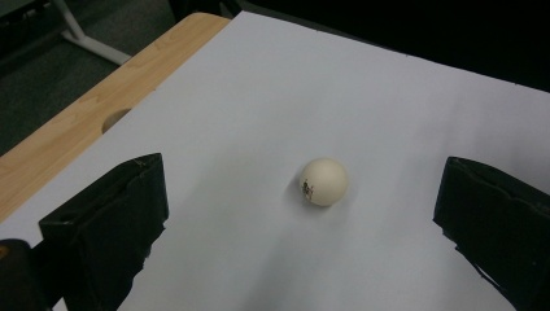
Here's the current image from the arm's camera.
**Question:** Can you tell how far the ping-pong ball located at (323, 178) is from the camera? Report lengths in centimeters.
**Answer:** Approx. 22.1cm.

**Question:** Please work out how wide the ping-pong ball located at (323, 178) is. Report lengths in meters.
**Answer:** Approx. 0.039m.

